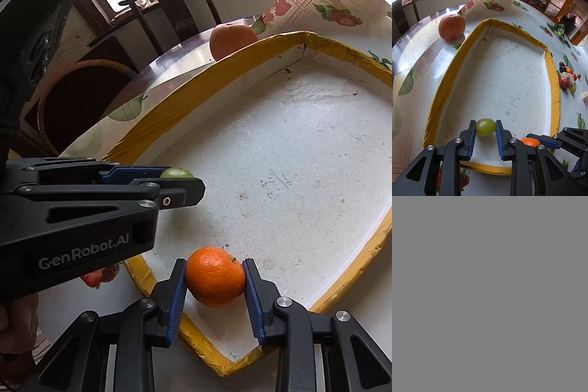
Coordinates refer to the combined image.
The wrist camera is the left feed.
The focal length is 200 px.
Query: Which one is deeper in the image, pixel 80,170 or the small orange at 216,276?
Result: pixel 80,170
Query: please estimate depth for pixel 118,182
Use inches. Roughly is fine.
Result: 5in
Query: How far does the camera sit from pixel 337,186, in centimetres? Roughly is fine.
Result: 12cm
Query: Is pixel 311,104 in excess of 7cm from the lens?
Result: yes
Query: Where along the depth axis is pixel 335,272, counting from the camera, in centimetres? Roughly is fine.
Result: 10cm
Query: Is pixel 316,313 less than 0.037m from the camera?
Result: no
